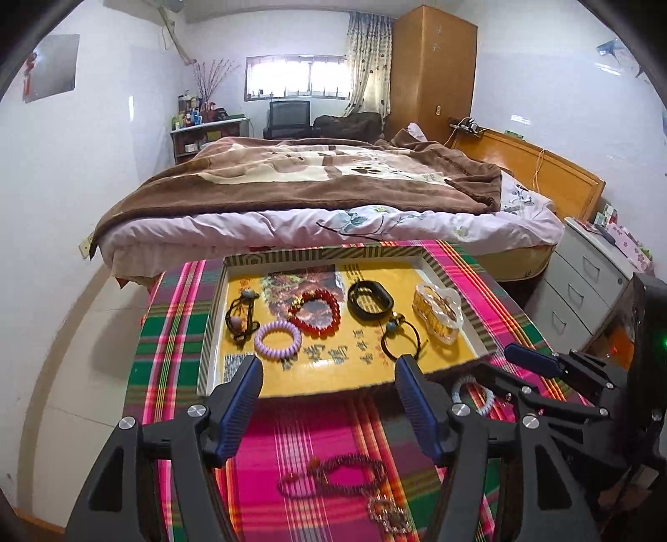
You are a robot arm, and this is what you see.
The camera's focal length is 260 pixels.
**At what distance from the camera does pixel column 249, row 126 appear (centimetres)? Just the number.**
222.8

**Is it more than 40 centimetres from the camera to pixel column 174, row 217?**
Yes.

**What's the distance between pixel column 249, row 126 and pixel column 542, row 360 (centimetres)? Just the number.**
295.0

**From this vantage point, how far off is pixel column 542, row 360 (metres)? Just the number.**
0.149

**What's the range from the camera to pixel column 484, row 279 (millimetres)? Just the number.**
417

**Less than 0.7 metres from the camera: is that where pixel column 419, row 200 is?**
No.

